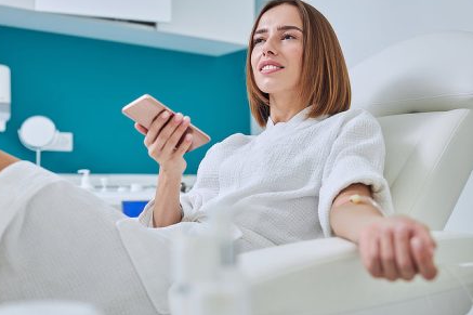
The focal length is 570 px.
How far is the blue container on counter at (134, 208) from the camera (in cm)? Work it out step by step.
Endpoints: (121, 202), (148, 202)
Actual span: about 12.1 cm
Span in the image = 148 - 121 = 27 px
Depth = focal length * actual span / span in the image = 570 * 12.1 / 27 = 255.4 cm
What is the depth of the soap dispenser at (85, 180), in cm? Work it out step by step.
Endpoints: (83, 168), (87, 189)
Actual span: about 10.5 cm
Span in the image = sqrt((87 - 83)^2 + (189 - 168)^2) = 21 px
Depth = focal length * actual span / span in the image = 570 * 10.5 / 21 = 285.0 cm
